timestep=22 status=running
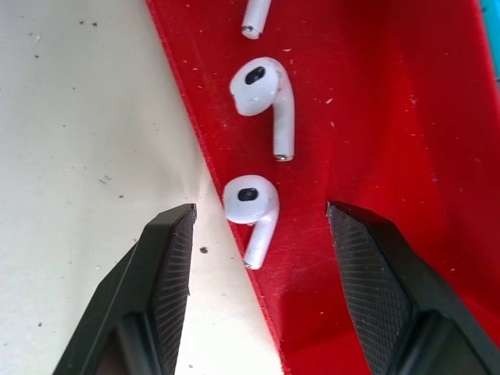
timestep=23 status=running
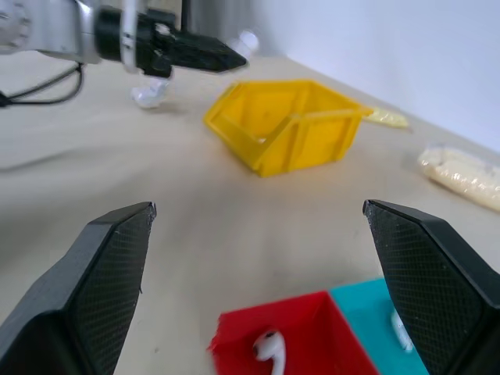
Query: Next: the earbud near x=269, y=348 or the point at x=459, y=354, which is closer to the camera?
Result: The point at x=459, y=354
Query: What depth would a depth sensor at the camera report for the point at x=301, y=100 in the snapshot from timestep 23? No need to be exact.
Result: ~0.47 m
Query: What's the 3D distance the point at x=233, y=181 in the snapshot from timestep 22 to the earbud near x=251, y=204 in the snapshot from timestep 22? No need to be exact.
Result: ~0.01 m
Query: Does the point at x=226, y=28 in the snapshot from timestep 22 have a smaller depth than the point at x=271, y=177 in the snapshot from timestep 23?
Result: Yes
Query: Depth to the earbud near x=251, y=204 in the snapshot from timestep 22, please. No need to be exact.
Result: ~0.10 m
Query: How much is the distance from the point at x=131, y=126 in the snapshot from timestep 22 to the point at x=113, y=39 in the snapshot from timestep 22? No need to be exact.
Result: ~0.03 m
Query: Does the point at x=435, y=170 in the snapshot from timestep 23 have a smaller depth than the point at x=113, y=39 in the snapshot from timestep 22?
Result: No
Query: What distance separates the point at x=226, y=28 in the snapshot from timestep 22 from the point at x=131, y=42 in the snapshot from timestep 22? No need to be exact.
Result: ~0.03 m
